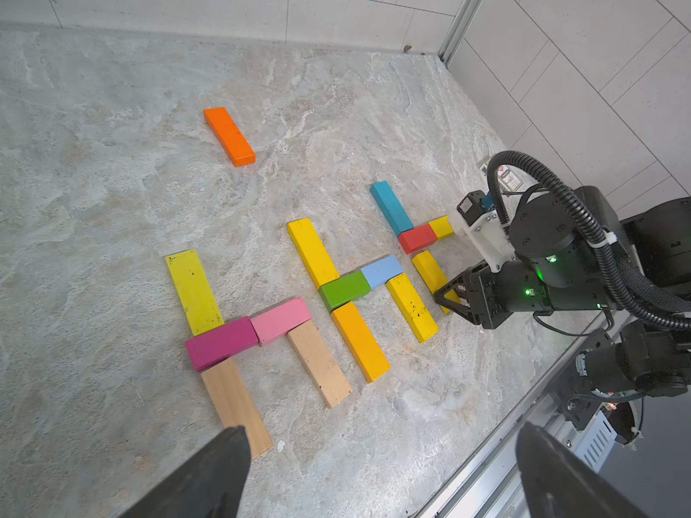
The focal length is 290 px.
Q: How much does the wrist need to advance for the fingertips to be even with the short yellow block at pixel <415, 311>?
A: About 261 mm.
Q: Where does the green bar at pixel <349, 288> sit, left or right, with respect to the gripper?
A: Pretty sure it's left.
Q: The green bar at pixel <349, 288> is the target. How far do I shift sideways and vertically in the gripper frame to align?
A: The alignment correction needed for the green bar at pixel <349, 288> in the end effector's frame is 45 mm to the left and 95 mm down.
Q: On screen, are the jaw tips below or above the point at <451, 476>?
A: In the image, the jaw tips are above the point at <451, 476>.
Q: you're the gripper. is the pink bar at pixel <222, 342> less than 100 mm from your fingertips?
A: no
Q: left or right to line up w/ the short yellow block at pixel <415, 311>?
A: That's right.
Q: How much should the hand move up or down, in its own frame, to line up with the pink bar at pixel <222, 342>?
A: The TCP, moving up or down in the end effector's frame to center on the pink bar at pixel <222, 342>, needs to go 100 mm down.
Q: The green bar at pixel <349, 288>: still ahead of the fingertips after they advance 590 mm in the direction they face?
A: no
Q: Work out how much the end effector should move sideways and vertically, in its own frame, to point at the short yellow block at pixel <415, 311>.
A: It's 41 mm to the right and 133 mm down in the gripper's frame.
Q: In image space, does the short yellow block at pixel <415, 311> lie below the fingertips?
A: No.
